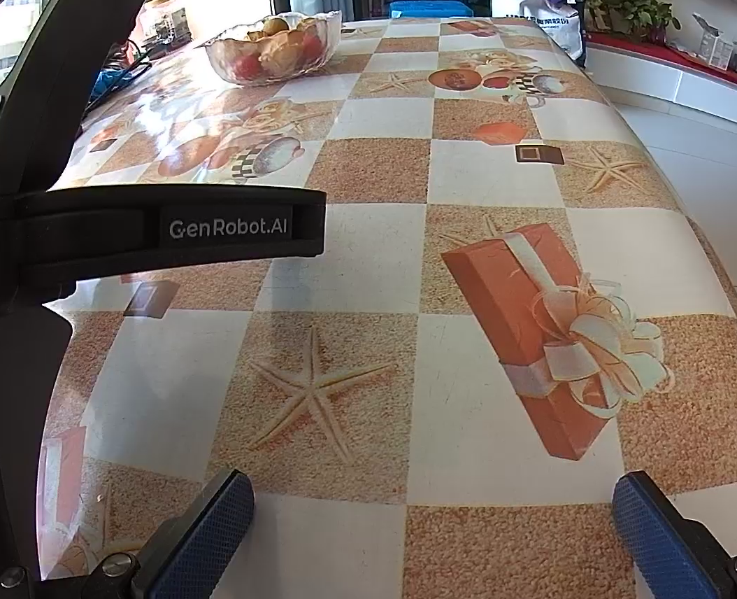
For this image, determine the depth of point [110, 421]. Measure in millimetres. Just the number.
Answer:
133
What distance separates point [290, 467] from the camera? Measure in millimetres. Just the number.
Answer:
116
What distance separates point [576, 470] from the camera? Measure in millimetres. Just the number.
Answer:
101
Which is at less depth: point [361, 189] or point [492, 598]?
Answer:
point [492, 598]
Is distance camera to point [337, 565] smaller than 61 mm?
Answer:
No
